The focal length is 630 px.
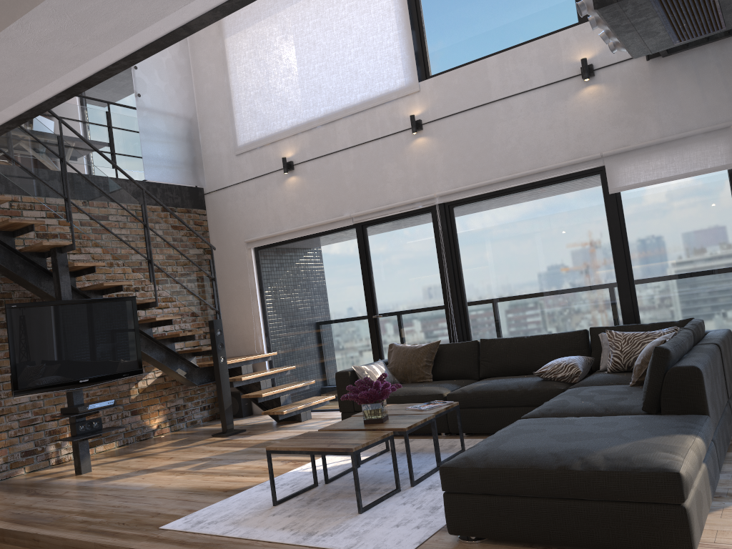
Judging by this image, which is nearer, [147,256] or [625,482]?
[625,482]

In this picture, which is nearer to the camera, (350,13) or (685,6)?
(685,6)

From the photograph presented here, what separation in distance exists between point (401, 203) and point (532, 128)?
1499mm

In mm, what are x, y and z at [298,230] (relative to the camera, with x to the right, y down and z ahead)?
(-783, -623, 7350)

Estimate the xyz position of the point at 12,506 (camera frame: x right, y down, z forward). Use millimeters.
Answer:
(-2602, 1635, 4665)

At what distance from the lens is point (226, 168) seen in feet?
26.1

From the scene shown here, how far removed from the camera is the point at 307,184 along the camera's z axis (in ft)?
23.8

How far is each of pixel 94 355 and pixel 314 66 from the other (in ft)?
12.8

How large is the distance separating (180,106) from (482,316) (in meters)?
4.67

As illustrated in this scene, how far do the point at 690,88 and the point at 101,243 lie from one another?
5.20m

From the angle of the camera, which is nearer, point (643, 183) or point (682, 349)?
point (682, 349)

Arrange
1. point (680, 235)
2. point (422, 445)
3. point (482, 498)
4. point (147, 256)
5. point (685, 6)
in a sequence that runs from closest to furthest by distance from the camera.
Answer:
point (482, 498), point (685, 6), point (422, 445), point (680, 235), point (147, 256)

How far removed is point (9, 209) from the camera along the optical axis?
6.12 metres

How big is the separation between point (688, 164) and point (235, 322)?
532 cm

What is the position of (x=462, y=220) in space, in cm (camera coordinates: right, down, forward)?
(96, -63, 630)

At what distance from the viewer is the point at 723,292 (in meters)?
5.06

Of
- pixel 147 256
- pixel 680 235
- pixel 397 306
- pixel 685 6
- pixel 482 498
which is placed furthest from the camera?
pixel 397 306

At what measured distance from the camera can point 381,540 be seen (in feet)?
9.64

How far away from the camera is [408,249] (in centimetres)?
666

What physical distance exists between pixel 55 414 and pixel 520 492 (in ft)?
16.9

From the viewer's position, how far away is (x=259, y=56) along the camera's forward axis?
7.58 meters

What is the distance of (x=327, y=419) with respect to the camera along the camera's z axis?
6.73 m

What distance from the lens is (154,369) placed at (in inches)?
284
